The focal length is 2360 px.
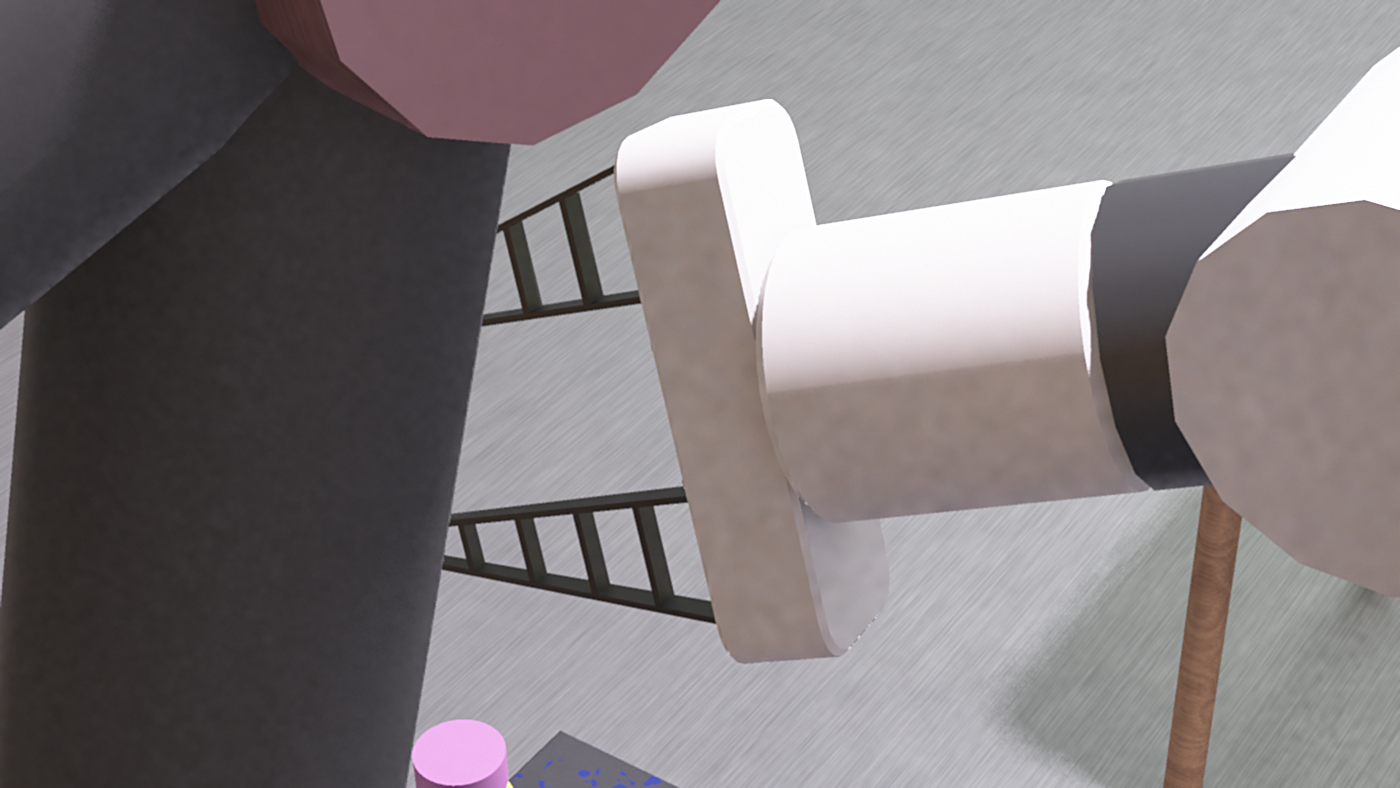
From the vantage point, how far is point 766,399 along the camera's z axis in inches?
20.86

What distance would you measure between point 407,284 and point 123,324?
0.041 meters

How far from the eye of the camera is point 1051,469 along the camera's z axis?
51.5cm

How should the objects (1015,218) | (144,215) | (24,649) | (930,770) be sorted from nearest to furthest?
(144,215) < (24,649) < (1015,218) < (930,770)

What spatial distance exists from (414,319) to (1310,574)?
1726 mm

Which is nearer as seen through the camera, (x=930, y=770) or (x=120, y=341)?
(x=120, y=341)

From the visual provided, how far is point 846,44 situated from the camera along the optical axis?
2.779 m

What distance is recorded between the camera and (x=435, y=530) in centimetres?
38.0

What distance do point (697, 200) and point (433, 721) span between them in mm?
1369

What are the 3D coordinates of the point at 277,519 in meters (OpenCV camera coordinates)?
(-0.063, 0.019, 0.355)

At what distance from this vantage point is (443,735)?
0.766m

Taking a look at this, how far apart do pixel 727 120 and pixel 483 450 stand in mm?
1620

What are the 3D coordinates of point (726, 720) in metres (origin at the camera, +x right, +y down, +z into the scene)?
(0.021, 0.255, 1.847)

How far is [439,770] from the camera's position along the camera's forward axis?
2.472ft

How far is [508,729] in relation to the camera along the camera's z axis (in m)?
1.843

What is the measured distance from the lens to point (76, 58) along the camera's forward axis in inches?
11.49

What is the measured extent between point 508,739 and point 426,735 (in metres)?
1.081

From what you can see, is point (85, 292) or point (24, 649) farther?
point (24, 649)

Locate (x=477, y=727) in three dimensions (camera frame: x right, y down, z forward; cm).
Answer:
(-7.2, 10.9, 76.9)

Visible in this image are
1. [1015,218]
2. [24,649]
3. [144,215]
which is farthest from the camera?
[1015,218]

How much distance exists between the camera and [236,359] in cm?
34.2

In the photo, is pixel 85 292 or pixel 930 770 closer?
pixel 85 292

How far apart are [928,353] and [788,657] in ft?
0.301
